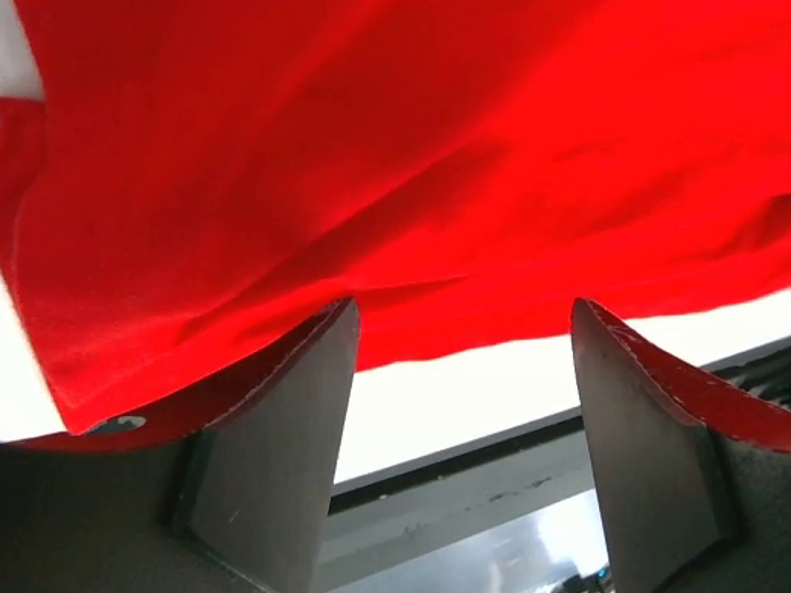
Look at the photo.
is it lined up with the red cloth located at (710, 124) within 37 millimetres or not
Reply YES or NO.
NO
Estimate how much forward motion is left before the fingertips draw even with the red cloth. In mm, please. Reply in plain English.
About 89 millimetres.
